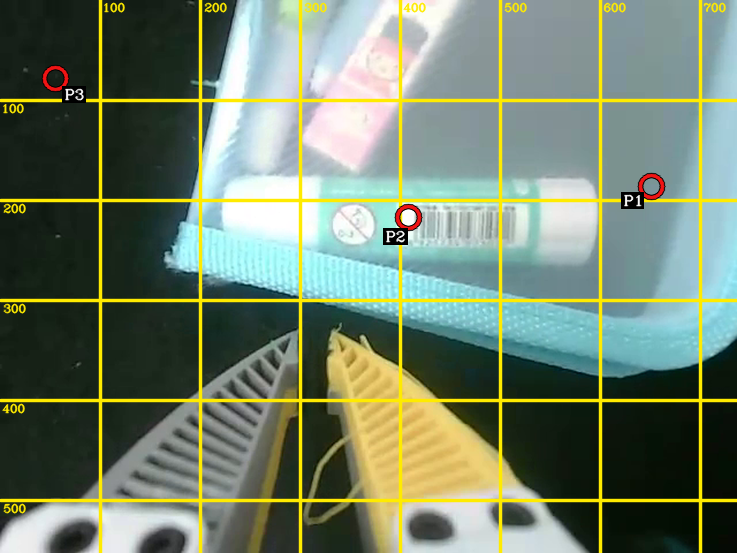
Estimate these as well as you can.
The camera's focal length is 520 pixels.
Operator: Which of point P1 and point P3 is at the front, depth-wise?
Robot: point P1
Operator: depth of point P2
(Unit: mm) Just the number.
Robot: 123
